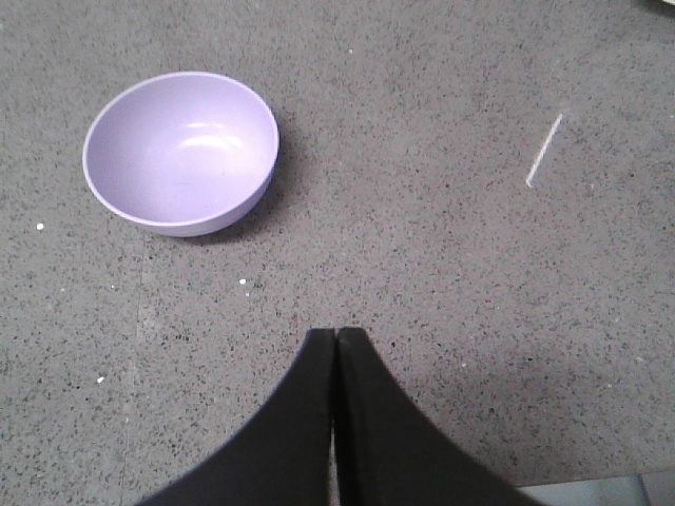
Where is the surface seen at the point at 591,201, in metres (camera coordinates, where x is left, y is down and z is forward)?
(-0.198, -0.027, 0.409)

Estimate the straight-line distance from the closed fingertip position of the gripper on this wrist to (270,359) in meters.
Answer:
0.243

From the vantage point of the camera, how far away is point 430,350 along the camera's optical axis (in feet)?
1.166

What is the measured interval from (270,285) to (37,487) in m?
0.188

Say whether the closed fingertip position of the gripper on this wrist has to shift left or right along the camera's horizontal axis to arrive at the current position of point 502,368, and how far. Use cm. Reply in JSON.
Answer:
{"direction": "right", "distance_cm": 11.1}

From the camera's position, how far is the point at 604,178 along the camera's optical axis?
1.375ft

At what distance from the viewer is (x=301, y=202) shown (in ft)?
1.347

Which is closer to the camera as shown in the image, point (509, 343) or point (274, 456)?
point (274, 456)

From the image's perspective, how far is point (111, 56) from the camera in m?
0.489

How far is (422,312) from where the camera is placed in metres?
0.368

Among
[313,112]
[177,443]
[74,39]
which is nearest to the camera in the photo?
[177,443]

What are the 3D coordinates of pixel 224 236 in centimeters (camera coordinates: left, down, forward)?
(8.5, 0.0, 39.6)

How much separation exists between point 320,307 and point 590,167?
0.248 metres

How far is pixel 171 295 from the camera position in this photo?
375 mm

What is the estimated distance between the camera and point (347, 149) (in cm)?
43.6

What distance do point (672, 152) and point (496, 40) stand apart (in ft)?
0.596

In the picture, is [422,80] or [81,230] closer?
[81,230]

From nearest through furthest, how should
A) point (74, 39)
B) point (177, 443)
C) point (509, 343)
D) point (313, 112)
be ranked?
1. point (177, 443)
2. point (509, 343)
3. point (313, 112)
4. point (74, 39)

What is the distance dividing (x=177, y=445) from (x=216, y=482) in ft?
0.984

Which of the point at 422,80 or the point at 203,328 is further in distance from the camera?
the point at 422,80

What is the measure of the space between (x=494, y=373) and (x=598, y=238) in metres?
0.136

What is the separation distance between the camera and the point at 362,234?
39.8 centimetres

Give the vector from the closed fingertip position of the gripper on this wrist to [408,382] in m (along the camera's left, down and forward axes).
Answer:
(-0.048, 0.066, 0.226)

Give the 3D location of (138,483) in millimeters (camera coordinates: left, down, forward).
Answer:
(120, 150, 320)

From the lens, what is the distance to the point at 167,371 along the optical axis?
351mm

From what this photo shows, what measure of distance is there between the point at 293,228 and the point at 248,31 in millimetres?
223

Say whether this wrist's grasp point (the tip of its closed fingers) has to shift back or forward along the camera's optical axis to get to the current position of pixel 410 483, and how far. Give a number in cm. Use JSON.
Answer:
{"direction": "back", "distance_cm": 5.8}
